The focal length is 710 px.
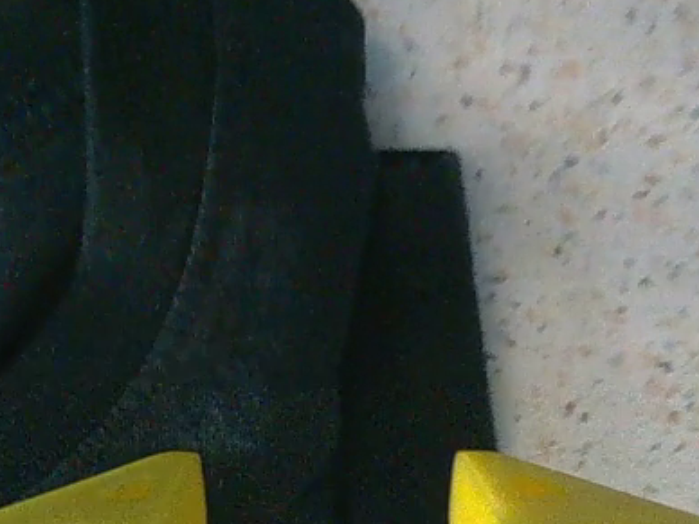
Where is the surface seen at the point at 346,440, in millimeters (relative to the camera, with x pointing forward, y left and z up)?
(135, 1, -33)

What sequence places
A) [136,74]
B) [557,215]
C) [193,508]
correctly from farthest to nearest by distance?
[557,215] > [136,74] > [193,508]

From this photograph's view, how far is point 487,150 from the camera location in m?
0.141

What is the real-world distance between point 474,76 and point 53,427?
0.104m

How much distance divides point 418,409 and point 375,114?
5.9 cm

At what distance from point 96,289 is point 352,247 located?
0.046 meters

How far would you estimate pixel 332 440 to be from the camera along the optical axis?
0.432 ft

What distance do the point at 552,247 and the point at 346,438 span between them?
54 millimetres

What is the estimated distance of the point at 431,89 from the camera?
142mm

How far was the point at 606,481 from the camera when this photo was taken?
0.143m

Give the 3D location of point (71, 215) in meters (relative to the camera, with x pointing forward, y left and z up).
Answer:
(0.128, 0.051, 0.009)

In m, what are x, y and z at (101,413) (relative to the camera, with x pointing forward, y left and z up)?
(0.124, 0.044, -0.027)

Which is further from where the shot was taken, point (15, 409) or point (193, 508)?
point (15, 409)

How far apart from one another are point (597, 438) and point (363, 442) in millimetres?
47

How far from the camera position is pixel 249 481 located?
125 mm

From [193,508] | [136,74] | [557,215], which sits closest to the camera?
[193,508]

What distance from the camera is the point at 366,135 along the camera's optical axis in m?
0.131

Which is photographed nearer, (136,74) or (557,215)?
(136,74)

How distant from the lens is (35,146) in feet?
0.421

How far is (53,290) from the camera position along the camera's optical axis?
13.0 centimetres

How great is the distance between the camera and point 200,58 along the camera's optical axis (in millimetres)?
120

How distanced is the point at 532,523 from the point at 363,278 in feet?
0.225

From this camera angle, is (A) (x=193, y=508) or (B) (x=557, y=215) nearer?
(A) (x=193, y=508)
